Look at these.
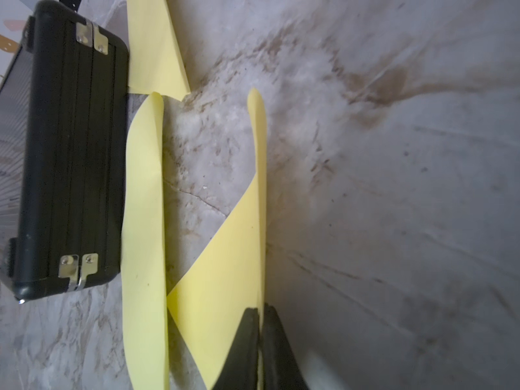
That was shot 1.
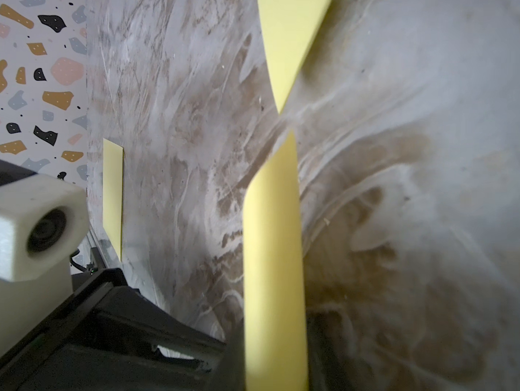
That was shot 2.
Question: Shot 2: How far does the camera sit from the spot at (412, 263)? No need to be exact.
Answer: The depth at the spot at (412, 263) is 66 mm.

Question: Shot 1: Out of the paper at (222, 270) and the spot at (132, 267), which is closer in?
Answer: Measured from the camera, the closer of the paper at (222, 270) and the spot at (132, 267) is the paper at (222, 270).

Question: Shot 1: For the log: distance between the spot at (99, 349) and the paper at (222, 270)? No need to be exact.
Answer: As the crow flies, the spot at (99, 349) to the paper at (222, 270) is 184 mm.

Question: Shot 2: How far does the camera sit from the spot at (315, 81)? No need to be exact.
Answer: Seen from the camera, the spot at (315, 81) lies at a depth of 90 mm.

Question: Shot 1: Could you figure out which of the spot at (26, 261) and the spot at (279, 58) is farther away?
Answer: Out of the spot at (26, 261) and the spot at (279, 58), the one further from the camera is the spot at (26, 261).

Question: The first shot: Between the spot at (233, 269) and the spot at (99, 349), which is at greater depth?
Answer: In terms of distance to the camera, between the spot at (233, 269) and the spot at (99, 349) the larger belongs to the spot at (99, 349).

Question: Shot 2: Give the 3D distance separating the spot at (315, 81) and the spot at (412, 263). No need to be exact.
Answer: The 3D distance between the spot at (315, 81) and the spot at (412, 263) comes to 66 mm.

